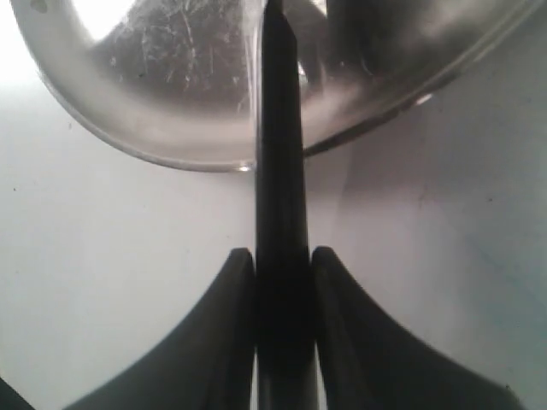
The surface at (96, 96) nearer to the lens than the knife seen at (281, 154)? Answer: No
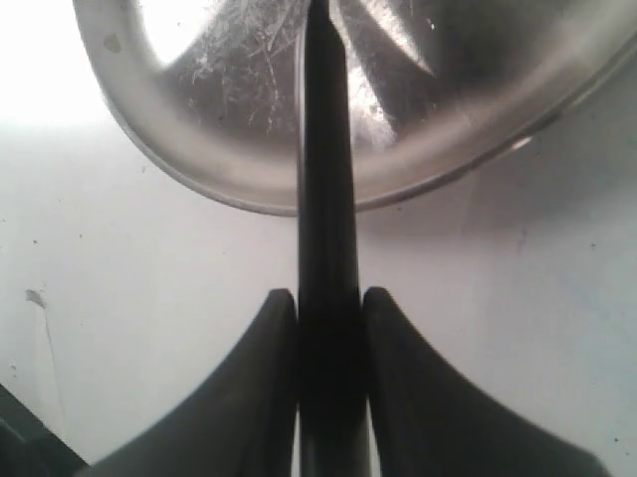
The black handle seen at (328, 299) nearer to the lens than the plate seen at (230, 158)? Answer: Yes
